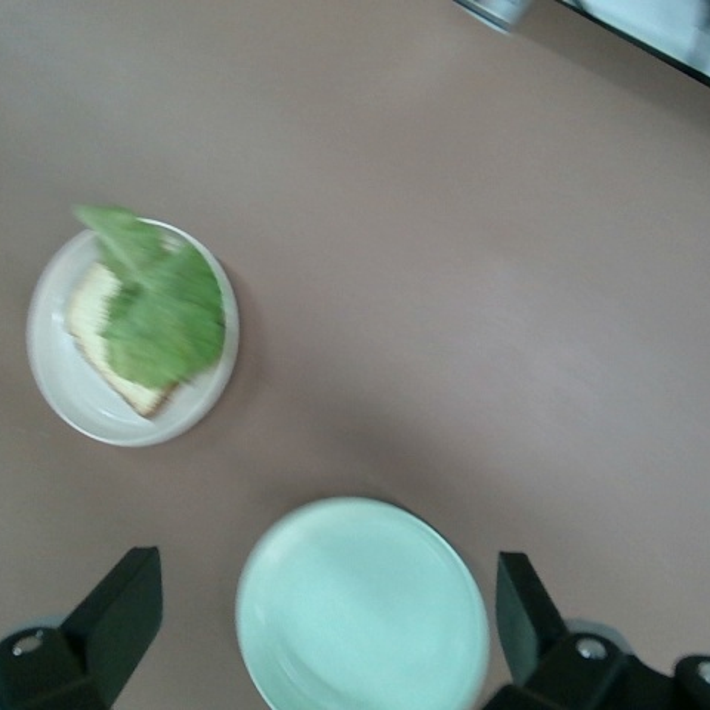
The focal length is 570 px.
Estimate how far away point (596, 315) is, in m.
0.452
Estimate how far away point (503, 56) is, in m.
0.476
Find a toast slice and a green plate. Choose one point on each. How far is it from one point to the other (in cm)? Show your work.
Toast slice: at (88, 311), depth ≈ 52.8 cm
Green plate: at (363, 617), depth ≈ 46.6 cm
Offset in the image plane ≈ 36.2 cm
Depth offset = 52.8 − 46.6 = 6.2 cm
Distance = √(offset in the image plane² + depth offset²) = √(36.2² + 6.2²) = 36.7 cm
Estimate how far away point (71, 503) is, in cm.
53.0
